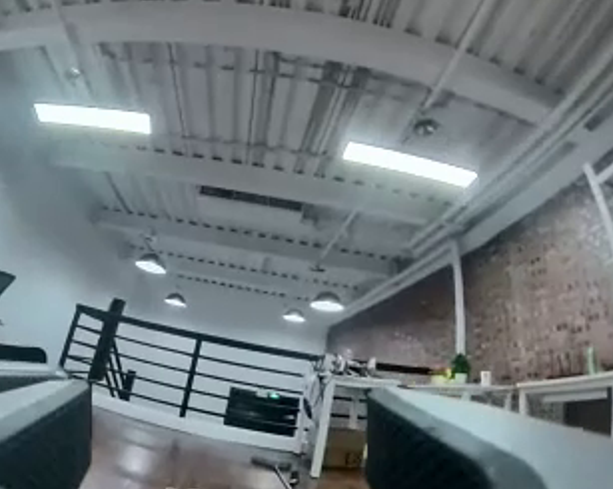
Give the depth of the spot at x=62, y=196 relative to the camera. Roughly is fine. Answer: About 3.5m
quick check: the spot at x=464, y=340 or the spot at x=286, y=82 closer to cam? Answer: The spot at x=286, y=82
Answer this for the image: the spot at x=482, y=208 closer to the camera than the spot at x=310, y=460? Answer: No
What's the distance from my viewpoint to the spot at x=470, y=32? Roughly is fine. Answer: About 1.7m
how far away is the spot at x=106, y=416 from the camera in this shot
Roughly is fine. Answer: About 2.1m
